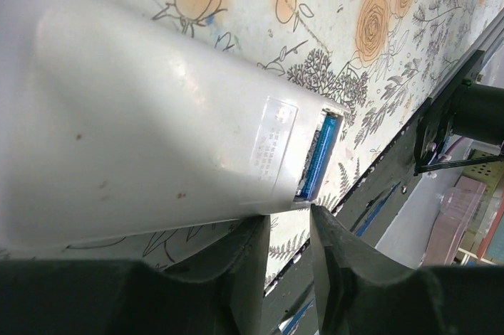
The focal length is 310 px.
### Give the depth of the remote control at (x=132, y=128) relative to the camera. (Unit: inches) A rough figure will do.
3 inches

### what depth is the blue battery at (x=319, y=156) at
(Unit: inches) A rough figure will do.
6 inches

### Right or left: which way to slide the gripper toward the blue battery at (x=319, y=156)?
right

